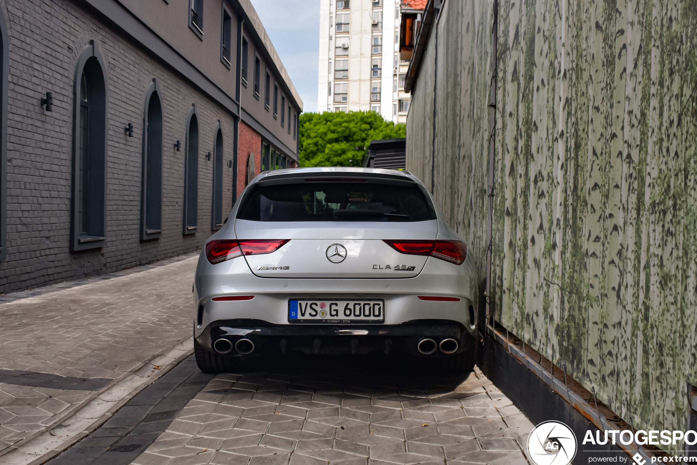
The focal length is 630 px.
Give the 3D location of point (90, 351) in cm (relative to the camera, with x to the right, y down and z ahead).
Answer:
(-219, 101, 532)

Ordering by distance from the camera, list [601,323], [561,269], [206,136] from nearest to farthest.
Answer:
[601,323]
[561,269]
[206,136]

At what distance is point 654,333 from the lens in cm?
226

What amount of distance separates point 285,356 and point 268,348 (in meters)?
1.39

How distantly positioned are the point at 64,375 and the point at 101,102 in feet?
24.2

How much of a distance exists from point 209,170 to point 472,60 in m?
14.3

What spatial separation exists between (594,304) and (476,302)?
1.44 m

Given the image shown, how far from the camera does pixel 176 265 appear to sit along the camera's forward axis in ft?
42.8

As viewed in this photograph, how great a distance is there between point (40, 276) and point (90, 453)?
20.8ft

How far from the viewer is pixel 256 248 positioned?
4.00 m

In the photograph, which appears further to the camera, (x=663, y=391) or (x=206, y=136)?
(x=206, y=136)

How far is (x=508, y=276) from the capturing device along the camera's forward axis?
417 cm

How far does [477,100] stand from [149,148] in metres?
10.4

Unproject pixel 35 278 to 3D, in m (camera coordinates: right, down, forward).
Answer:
(-4.33, 0.63, 8.67)

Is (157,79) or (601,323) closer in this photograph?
(601,323)

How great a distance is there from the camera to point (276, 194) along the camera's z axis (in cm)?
441

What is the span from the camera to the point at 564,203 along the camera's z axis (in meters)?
3.14

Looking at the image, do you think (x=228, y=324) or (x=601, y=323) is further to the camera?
(x=228, y=324)

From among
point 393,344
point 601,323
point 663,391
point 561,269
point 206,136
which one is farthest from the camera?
point 206,136

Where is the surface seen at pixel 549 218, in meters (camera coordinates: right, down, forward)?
(1.07, -0.08, 3.36)

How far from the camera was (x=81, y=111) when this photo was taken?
10.6 meters

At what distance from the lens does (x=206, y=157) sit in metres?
18.3

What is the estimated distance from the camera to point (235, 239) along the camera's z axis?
406cm
